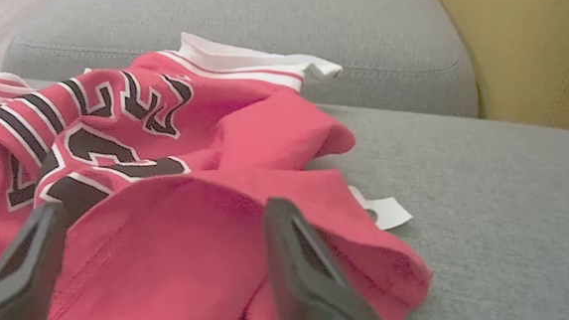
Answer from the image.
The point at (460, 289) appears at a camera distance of 22.6 cm.
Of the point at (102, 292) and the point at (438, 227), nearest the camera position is the point at (102, 292).
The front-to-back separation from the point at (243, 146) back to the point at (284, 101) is 5.4 cm.
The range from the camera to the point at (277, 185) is 19.1 cm.
